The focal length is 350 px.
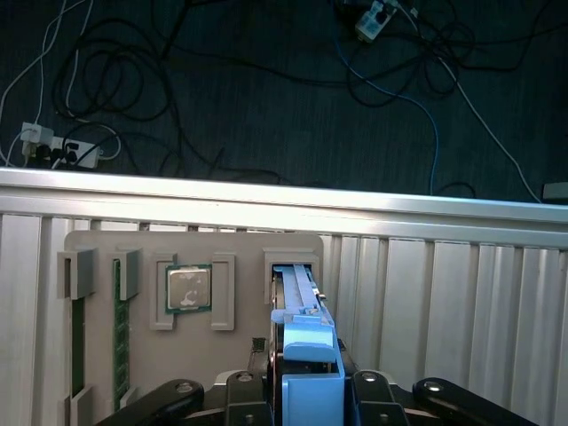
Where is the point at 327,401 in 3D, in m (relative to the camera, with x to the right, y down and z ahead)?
(0.013, 0.057, 0.108)

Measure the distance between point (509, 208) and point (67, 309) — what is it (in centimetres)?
37.1

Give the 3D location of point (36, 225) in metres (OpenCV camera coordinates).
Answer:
(-0.202, 0.007, 0.284)

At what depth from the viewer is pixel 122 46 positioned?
3.582 ft

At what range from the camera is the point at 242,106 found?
1.102 metres

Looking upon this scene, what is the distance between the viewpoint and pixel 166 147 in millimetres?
1099

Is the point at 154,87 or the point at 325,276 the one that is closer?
the point at 325,276

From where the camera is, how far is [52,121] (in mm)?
1095

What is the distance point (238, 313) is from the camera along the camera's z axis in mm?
283

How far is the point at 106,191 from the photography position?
28.6cm

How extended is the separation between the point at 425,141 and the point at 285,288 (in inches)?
42.82

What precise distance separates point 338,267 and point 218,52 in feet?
3.308

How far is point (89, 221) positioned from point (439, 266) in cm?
29.4

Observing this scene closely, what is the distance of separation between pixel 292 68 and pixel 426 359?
3.296 feet

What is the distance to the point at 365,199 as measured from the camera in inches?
11.58

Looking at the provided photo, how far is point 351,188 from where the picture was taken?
112.1cm

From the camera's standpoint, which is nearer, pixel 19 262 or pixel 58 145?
pixel 19 262

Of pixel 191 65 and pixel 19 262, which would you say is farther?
pixel 191 65

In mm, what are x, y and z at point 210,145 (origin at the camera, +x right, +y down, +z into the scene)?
(-230, -226, 1101)

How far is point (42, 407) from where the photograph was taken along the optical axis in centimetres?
28.7

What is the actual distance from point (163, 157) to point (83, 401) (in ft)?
3.028
